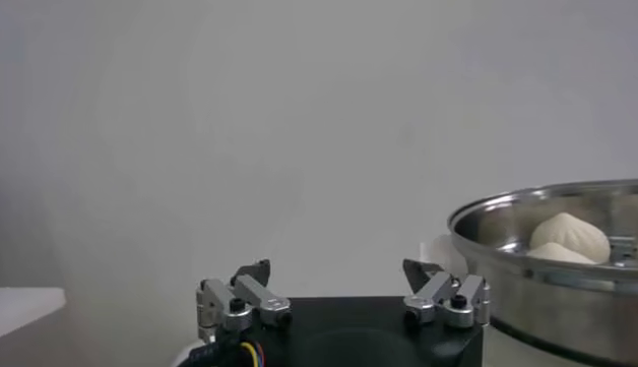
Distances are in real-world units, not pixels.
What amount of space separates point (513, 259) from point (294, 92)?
448mm

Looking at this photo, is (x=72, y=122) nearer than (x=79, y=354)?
Yes

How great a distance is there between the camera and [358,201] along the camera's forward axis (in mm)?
618

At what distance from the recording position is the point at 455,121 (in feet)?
1.961

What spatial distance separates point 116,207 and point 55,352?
0.327m

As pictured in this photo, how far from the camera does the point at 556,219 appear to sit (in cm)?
37.3

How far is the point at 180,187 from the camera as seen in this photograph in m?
0.614

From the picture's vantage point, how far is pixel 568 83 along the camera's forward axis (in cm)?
58.9

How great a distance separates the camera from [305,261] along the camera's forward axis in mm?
634

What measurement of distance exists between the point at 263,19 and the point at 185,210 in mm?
368

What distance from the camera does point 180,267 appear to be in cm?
63.5

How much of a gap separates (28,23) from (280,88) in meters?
0.447

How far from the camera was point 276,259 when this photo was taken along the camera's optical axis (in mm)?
634

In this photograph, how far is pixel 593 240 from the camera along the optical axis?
1.171ft

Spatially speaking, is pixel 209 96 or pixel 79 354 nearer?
pixel 209 96

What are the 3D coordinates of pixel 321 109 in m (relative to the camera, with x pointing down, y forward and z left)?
(-0.131, 0.595, -0.004)

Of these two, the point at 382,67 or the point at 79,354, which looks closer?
the point at 382,67

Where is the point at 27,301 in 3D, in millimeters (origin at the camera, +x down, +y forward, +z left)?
(133, 373, 329)

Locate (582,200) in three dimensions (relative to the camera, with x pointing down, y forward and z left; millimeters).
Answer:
(21, 410, -328)

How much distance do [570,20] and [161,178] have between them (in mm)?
774

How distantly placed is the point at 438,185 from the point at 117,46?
0.623 m
